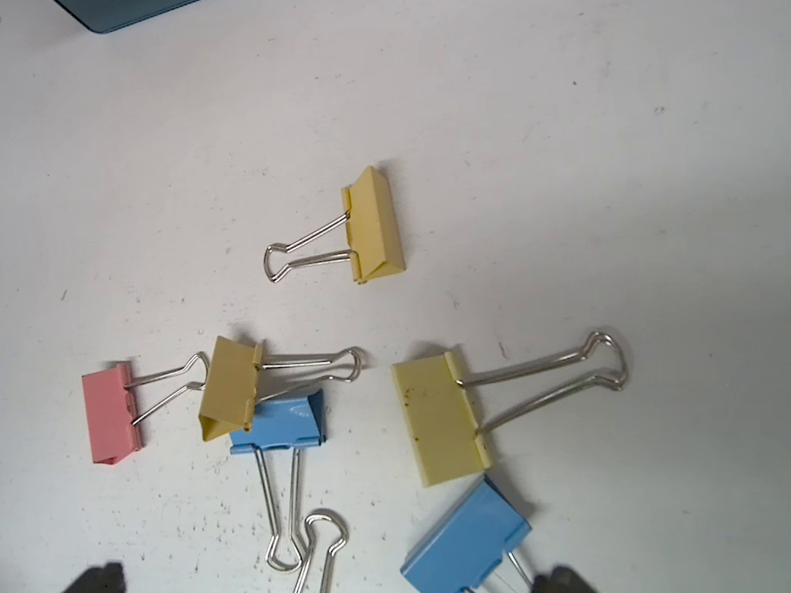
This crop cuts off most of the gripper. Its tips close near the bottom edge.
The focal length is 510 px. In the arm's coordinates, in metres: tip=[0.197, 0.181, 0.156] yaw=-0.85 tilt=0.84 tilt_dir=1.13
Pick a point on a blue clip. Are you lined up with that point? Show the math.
Blue clip: pixel (450, 562)
Going straight down, the gripper lands at: (455, 524)
Offset right in the image ≈ -0.003 m
Offset up in the image ≈ -0.014 m
Image right, in the arm's axes = (cos(yaw), sin(yaw)) = (cos(-0.85), sin(-0.85)) = (0.660, -0.751)
Image up, in the arm's axes = (-sin(yaw), cos(yaw)) = (0.751, 0.660)
Move = offset right * image right + offset up * image up = -0.003 * (0.660, -0.751) + (-0.014) * (0.751, 0.660) = (-0.012, -0.007) m
Target = tip + move = (0.197, 0.181) + (-0.012, -0.007) = (0.185, 0.174) m
Distance to move = sqrt((-0.012)^2 + (-0.007)^2) = 0.014 m
Lined up (within 0.02 m)? 0.014 < 0.02, so yes
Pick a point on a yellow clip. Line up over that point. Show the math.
Yellow clip: pixel (226, 407)
Going straight down, the gripper lands at: (455, 524)
Offset right in the image ≈ -0.104 m
Offset up in the image ≈ 0.046 m
Image right, in the arm's axes = (cos(yaw), sin(yaw)) = (cos(-0.85), sin(-0.85)) = (0.660, -0.751)
Image up, in the arm's axes = (-sin(yaw), cos(yaw)) = (0.751, 0.660)
Move = offset right * image right + offset up * image up = -0.104 * (0.660, -0.751) + 0.046 * (0.751, 0.660) = (-0.034, 0.108) m
Target = tip + move = (0.197, 0.181) + (-0.034, 0.108) = (0.163, 0.289) m
Distance to move = sqrt((-0.034)^2 + 0.108^2) = 0.113 m
Lined up before moving (within 0.02 m)? 0.113 >= 0.02, so no
